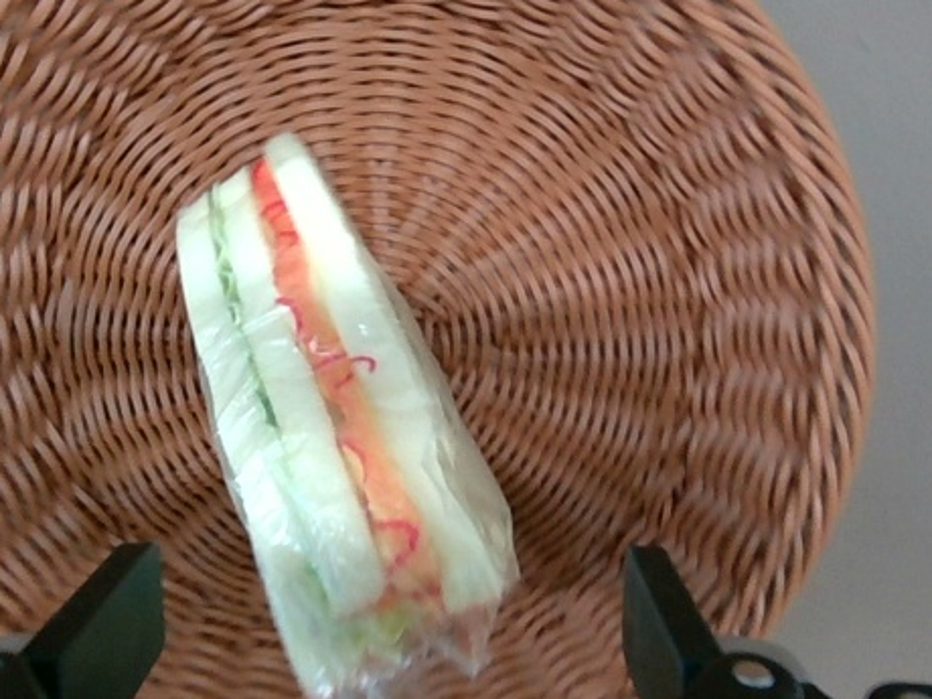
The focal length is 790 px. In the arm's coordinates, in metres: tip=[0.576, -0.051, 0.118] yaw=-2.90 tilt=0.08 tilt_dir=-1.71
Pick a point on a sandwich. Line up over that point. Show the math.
Sandwich: pixel (337, 458)
Where the gripper would land: (400, 549)
Error right in the image ~ -0.013 m
Error up in the image ~ 0.017 m
Image right, in the arm's axes = (cos(yaw), sin(yaw)) = (cos(-2.90), sin(-2.90)) = (-0.971, -0.239)
Image up, in the arm's axes = (-sin(yaw), cos(yaw)) = (0.239, -0.971)
Move = error right * image right + error up * image up = -0.013 * (-0.971, -0.239) + 0.017 * (0.239, -0.971) = (0.017, -0.013) m
Goal = tip + move = (0.576, -0.051) + (0.017, -0.013) = (0.593, -0.064) m
Length of the move = sqrt(0.017**2 + (-0.013)**2) = 0.021 m
Lined up already (within 0.02 m)? 0.021 >= 0.02, so no
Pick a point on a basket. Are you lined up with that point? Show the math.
Basket: pixel (653, 175)
Where the gripper would land: (400, 549)
Error right in the image ~ 0.083 m
Error up in the image ~ 0.085 m
Image right, in the arm's axes = (cos(yaw), sin(yaw)) = (cos(-2.90), sin(-2.90)) = (-0.971, -0.239)
Image up, in the arm's axes = (-sin(yaw), cos(yaw)) = (0.239, -0.971)
Move = error right * image right + error up * image up = 0.083 * (-0.971, -0.239) + 0.085 * (0.239, -0.971) = (-0.060, -0.102) m
Goal = tip + move = (0.576, -0.051) + (-0.060, -0.102) = (0.516, -0.153) m
Length of the move = sqrt((-0.060)**2 + (-0.102)**2) = 0.118 m
Lined up (within 0.02 m)? 0.118 >= 0.02, so no
